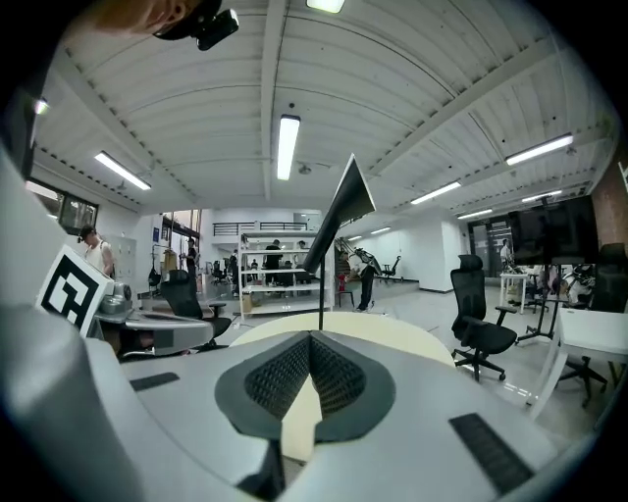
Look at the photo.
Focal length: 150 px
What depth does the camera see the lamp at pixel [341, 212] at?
0.33 m
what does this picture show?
a fisheye view from a gripper looking out over an open office or lab space with desks, chairs, shelves and some people.
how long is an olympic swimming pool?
50 metres
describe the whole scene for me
it's a wide fisheye view of a bright indoor workspace with a white ceiling and long strip lights. there are black office chairs, desks, a white shelving unit and a few people around the room. a gripper with dark textured fingers fills the bottom of the view, in front of a pale rounded tabletop with a dark flat panel above it.
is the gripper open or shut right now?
the gripper looks partly open, with a gap between its two dark textured fingers.
